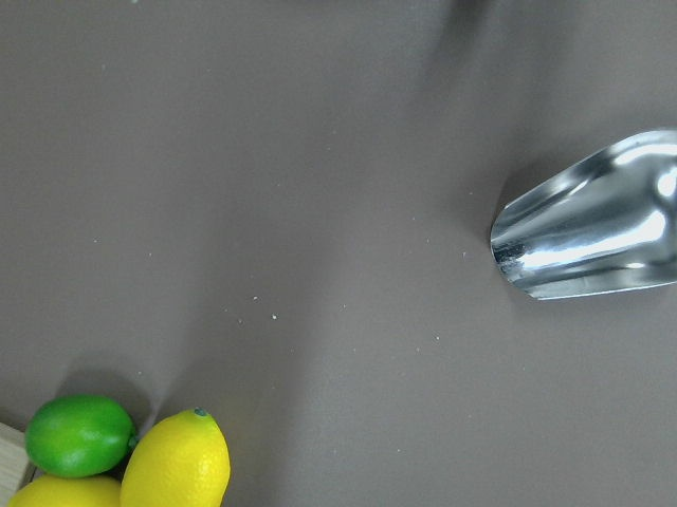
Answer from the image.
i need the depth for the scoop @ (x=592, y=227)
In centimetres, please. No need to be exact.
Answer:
32
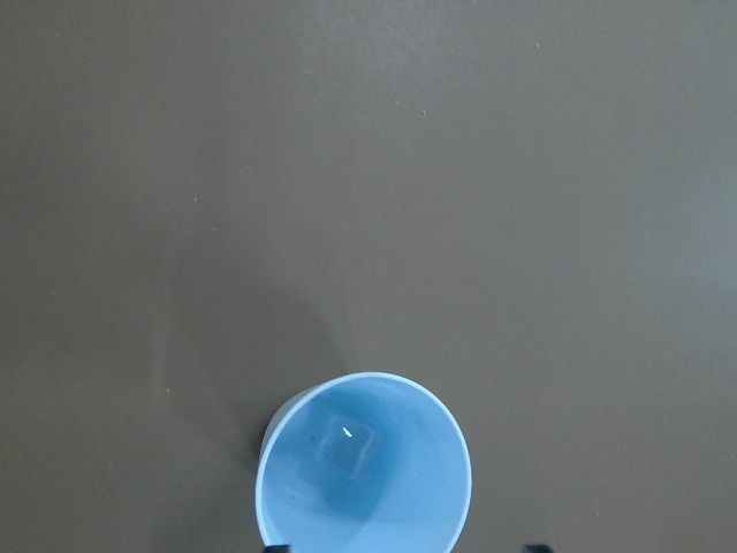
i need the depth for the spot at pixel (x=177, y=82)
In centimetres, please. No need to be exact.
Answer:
25
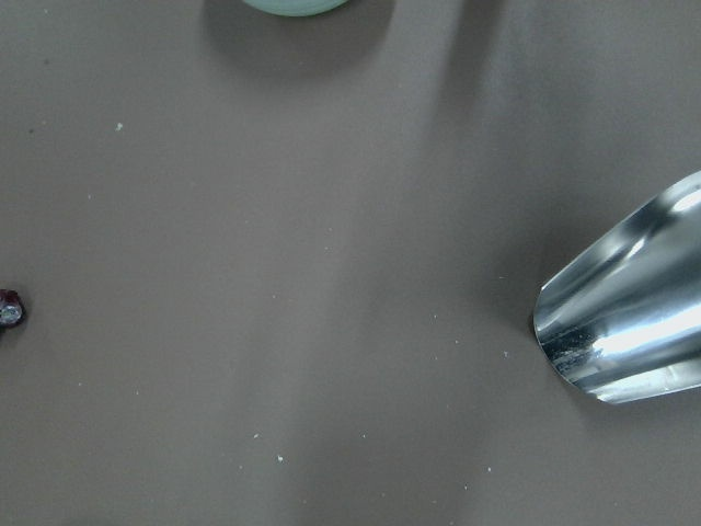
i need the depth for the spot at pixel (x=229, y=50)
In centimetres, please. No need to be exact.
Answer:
35
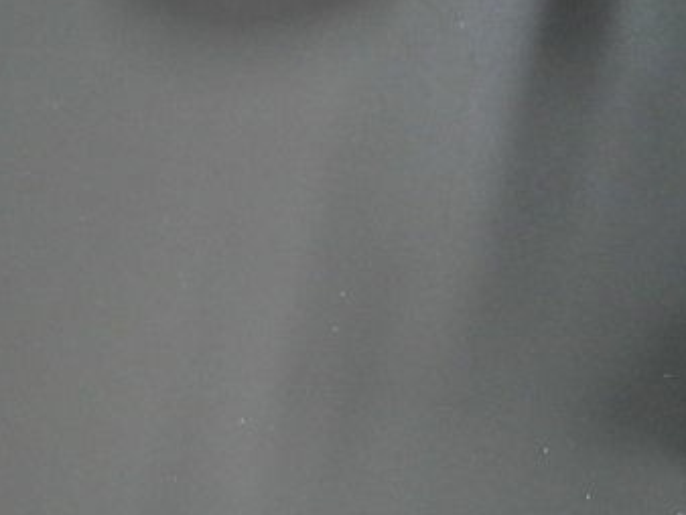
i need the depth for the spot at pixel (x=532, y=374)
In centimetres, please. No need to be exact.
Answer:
30
